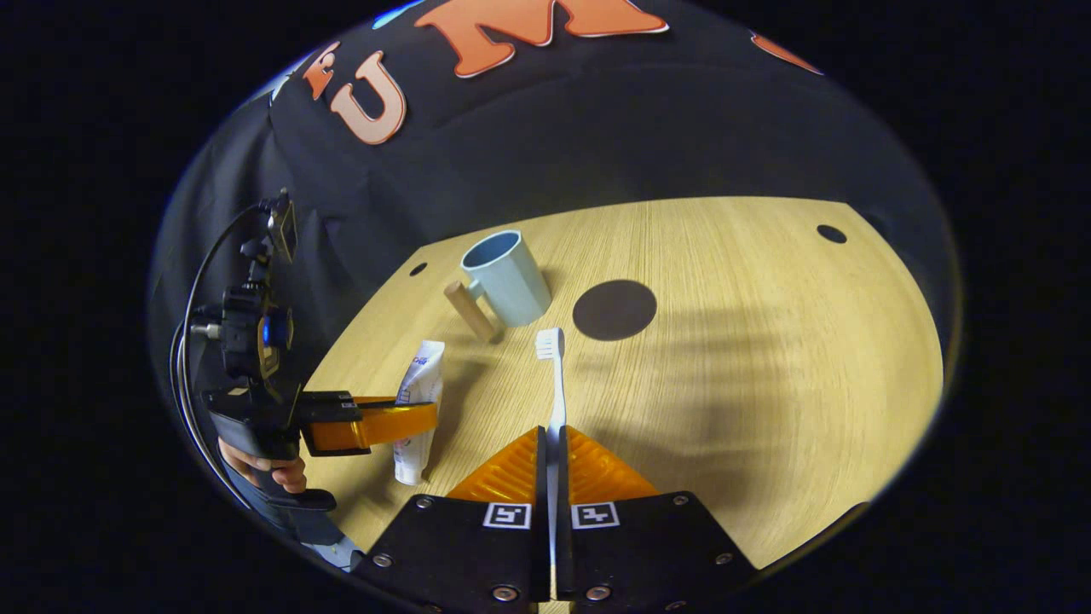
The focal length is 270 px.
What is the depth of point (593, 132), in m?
0.340
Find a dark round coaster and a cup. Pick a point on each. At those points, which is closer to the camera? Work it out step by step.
Dark round coaster: at (615, 305), depth ≈ 28.8 cm
Cup: at (501, 269), depth ≈ 26.0 cm
Depths: 26.0 < 28.8
Closer: cup
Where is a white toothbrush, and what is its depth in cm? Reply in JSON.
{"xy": [551, 338], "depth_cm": 16.8}
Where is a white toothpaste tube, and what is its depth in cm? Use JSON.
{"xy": [422, 382], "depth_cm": 21.3}
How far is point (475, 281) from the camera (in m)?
0.270
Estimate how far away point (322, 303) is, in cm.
64.7
